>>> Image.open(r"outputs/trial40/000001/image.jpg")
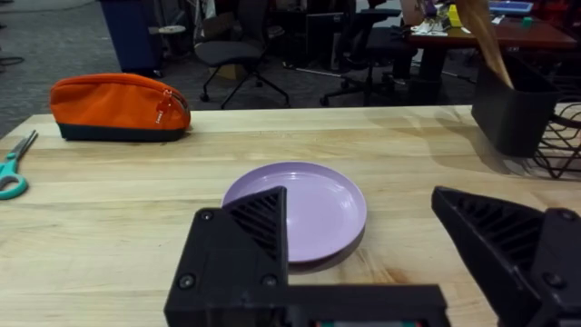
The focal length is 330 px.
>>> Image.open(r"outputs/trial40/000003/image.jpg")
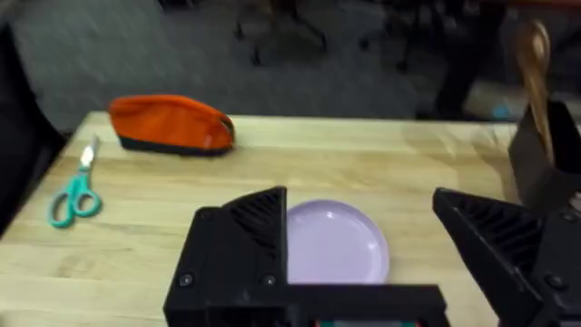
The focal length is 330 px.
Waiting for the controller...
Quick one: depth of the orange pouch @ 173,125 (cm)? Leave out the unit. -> 60.2
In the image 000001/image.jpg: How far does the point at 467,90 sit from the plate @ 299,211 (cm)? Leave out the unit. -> 303.8
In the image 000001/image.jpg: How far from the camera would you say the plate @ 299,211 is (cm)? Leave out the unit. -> 42.3
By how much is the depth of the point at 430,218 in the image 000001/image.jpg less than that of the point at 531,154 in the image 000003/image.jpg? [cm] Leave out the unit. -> 6.9
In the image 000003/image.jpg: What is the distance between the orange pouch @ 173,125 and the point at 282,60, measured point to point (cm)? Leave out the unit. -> 203.4
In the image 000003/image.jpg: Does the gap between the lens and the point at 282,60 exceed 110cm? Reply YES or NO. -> YES
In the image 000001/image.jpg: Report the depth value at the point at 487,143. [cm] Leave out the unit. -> 55.0
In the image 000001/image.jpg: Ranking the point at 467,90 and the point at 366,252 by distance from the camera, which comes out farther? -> point at 467,90
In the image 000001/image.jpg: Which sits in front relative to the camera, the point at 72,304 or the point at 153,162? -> point at 72,304
